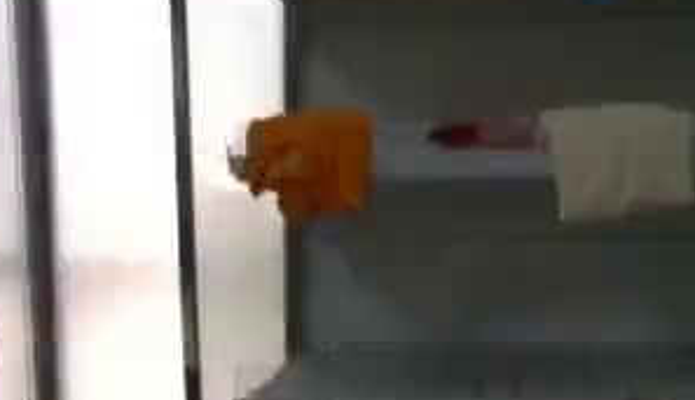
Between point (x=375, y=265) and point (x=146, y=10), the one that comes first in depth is point (x=375, y=265).
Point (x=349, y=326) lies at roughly 1.5 metres from the camera.
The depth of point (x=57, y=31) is 1.9 metres.
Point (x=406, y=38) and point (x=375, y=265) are 0.4 metres apart.
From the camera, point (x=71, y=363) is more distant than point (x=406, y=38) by 0.4 metres.
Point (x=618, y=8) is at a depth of 1.4 metres.
